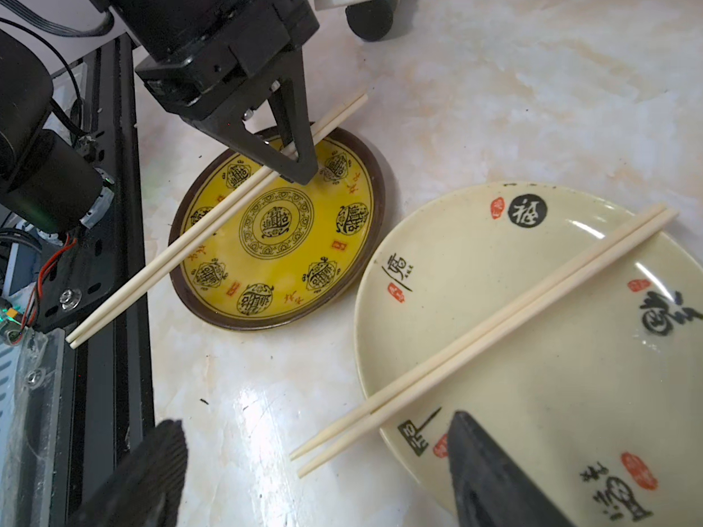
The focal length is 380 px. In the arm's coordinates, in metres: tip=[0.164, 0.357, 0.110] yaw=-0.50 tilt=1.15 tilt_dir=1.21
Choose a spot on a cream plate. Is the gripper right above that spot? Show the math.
Cream plate: pixel (617, 396)
Going straight down, the gripper lands at: (379, 485)
Error right in the image ≈ 0.103 m
Error up in the image ≈ 0.027 m
Image right, in the arm's axes = (cos(yaw), sin(yaw)) = (cos(-0.50), sin(-0.50)) = (0.878, -0.479)
Image up, in the arm's axes = (-sin(yaw), cos(yaw)) = (0.479, 0.878)
Move = error right * image right + error up * image up = 0.103 * (0.878, -0.479) + 0.027 * (0.479, 0.878) = (0.103, -0.026) m
Target = tip + move = (0.164, 0.357) + (0.103, -0.026) = (0.267, 0.331) m
Length of the move = sqrt(0.103^2 + (-0.026)^2) = 0.106 m
Lined up (within 0.02 m)? 0.106 >= 0.02, so no
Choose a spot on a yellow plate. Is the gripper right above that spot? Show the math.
Yellow plate: pixel (288, 253)
Going straight down, the gripper lands at: (379, 485)
Error right in the image ≈ -0.046 m
Error up in the image ≈ 0.117 m
Image right, in the arm's axes = (cos(yaw), sin(yaw)) = (cos(-0.50), sin(-0.50)) = (0.878, -0.479)
Image up, in the arm's axes = (-sin(yaw), cos(yaw)) = (0.479, 0.878)
Move = error right * image right + error up * image up = -0.046 * (0.878, -0.479) + 0.117 * (0.479, 0.878) = (0.016, 0.125) m
Target = tip + move = (0.164, 0.357) + (0.016, 0.125) = (0.180, 0.482) m
Length of the move = sqrt(0.016^2 + 0.125^2) = 0.126 m
Lined up (within 0.02 m)? 0.126 >= 0.02, so no
